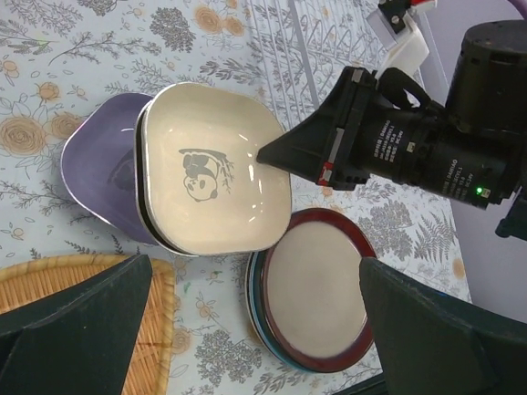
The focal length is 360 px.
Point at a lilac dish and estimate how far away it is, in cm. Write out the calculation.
Position in the image: (97, 163)
Edges: (105, 102), (109, 222)
Span in the image = sqrt((109 - 105)^2 + (222 - 102)^2) = 120 px
Physical span ≈ 12.0 cm
Distance = focal length * physical span / span in the image = 360 * 12.0 / 120 = 36.0 cm
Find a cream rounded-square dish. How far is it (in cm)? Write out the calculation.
Position in the image: (214, 201)
Edges: (211, 87), (218, 253)
Span in the image = sqrt((218 - 211)^2 + (253 - 87)^2) = 166 px
Physical span ≈ 14.4 cm
Distance = focal length * physical span / span in the image = 360 * 14.4 / 166 = 31.2 cm
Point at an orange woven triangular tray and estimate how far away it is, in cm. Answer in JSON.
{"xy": [14, 286], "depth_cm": 29.7}
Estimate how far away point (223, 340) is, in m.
0.407
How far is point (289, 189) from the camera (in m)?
0.358
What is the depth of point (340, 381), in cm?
48.6
